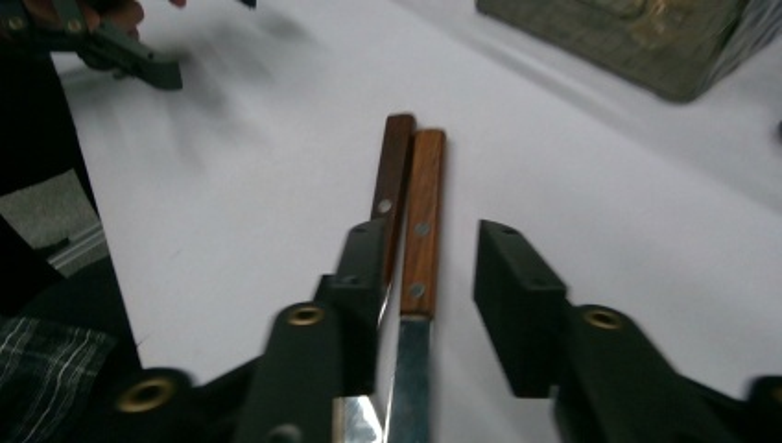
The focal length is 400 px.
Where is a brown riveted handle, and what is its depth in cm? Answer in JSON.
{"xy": [421, 237], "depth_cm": 16.5}
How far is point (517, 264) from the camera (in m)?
0.076
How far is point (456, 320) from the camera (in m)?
0.153
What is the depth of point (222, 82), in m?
0.286
